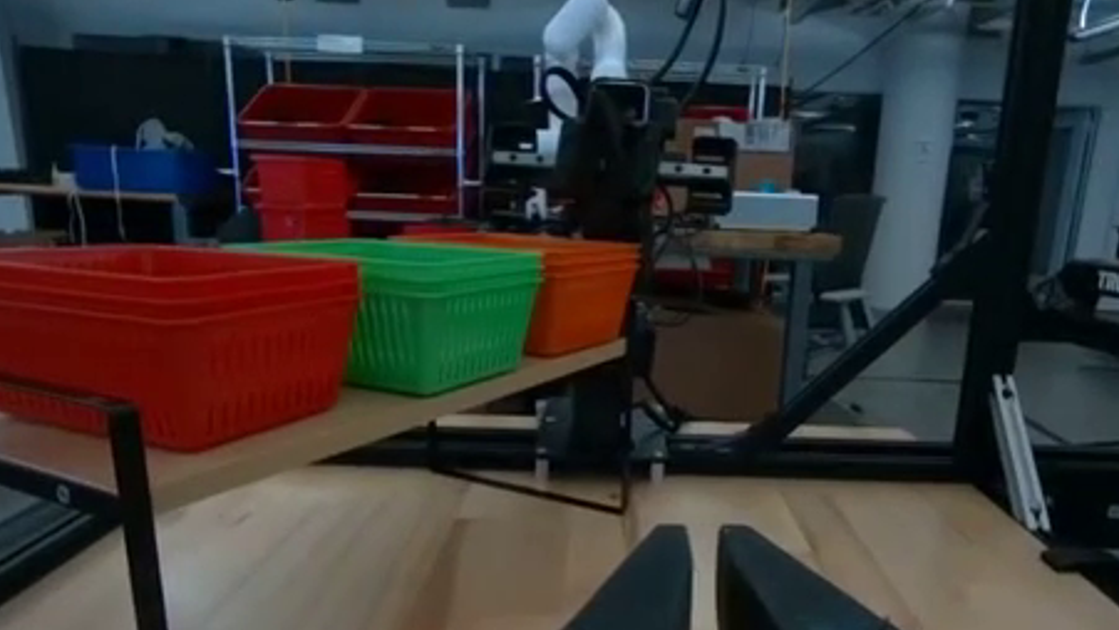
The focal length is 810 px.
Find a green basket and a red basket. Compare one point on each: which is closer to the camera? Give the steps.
Green basket: at (445, 293), depth ≈ 41.6 cm
Red basket: at (296, 112), depth ≈ 397.2 cm
Depths: 41.6 < 397.2
Closer: green basket
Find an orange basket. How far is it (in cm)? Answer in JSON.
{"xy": [589, 269], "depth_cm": 54.6}
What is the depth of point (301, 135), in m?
3.943
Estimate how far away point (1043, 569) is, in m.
0.605
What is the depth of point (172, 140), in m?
4.250
